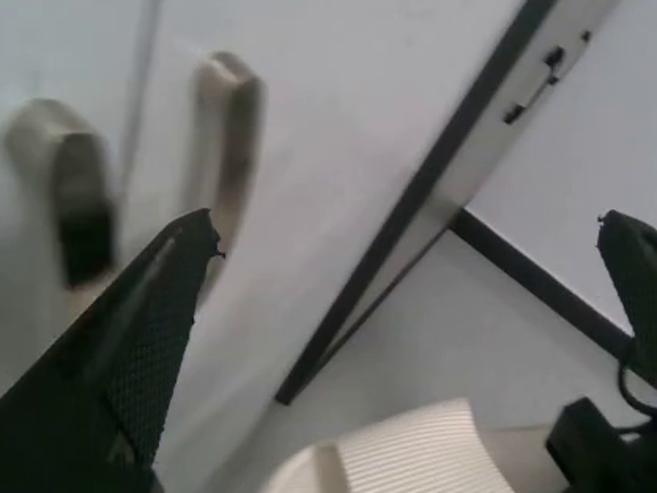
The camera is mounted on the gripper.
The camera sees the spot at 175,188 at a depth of 19.4 centimeters.
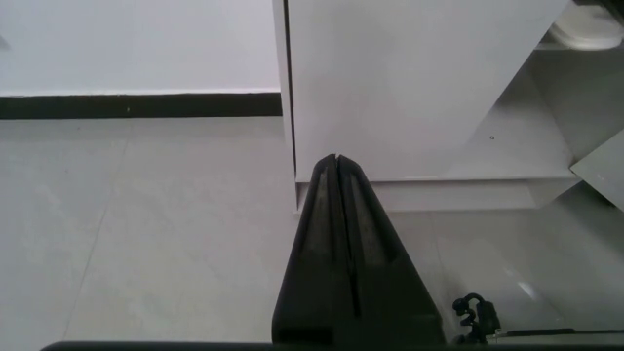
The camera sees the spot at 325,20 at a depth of 30.1 centimeters.
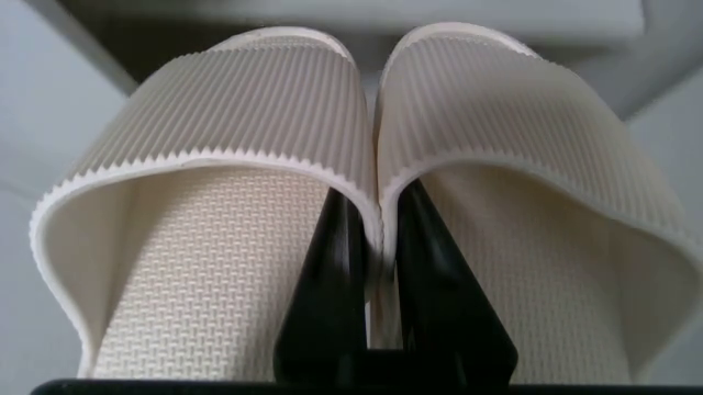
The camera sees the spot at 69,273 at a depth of 10.2 centimeters.
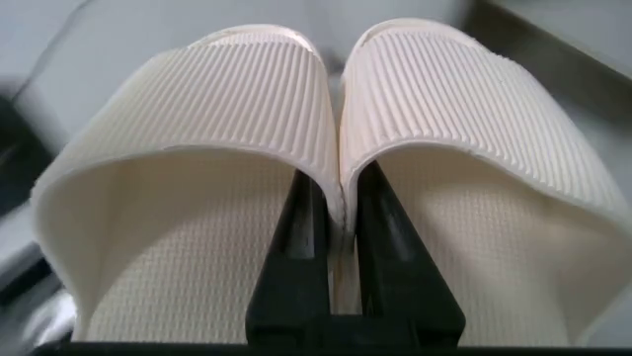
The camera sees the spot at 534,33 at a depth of 36.3 centimeters.
